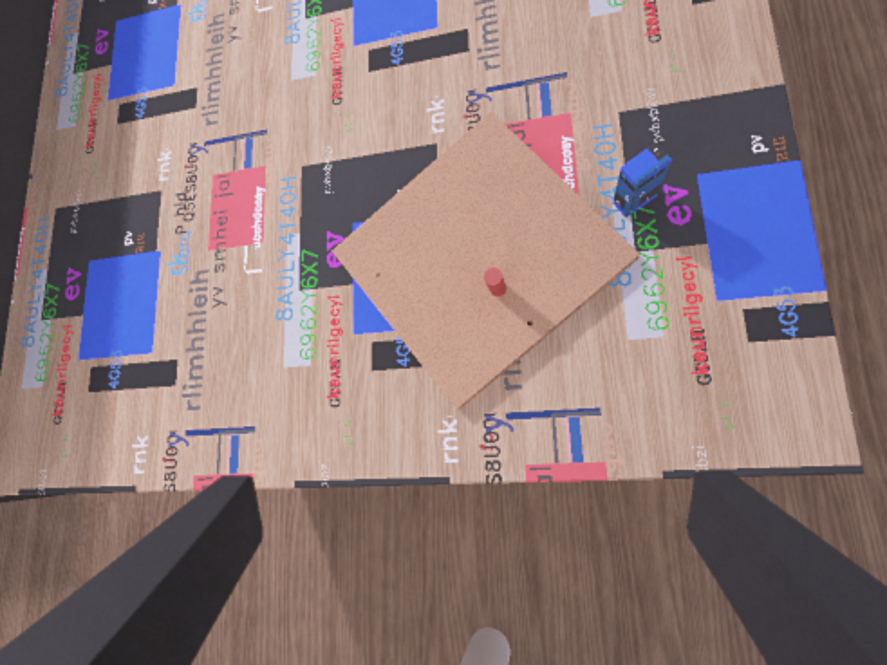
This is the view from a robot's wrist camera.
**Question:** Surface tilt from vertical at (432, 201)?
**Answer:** 90°

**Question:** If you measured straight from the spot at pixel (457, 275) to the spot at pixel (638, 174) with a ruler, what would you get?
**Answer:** 17.9 cm

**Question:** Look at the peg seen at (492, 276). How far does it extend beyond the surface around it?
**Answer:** 3.5 cm

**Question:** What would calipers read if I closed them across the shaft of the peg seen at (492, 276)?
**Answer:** 1.6 cm

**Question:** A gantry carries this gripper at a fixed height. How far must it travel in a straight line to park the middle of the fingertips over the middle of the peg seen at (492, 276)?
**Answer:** 15.0 cm

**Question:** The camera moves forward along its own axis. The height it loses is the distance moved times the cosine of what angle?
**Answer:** 18°

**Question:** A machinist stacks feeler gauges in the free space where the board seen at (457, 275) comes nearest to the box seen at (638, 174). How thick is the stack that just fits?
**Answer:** 1.9 cm

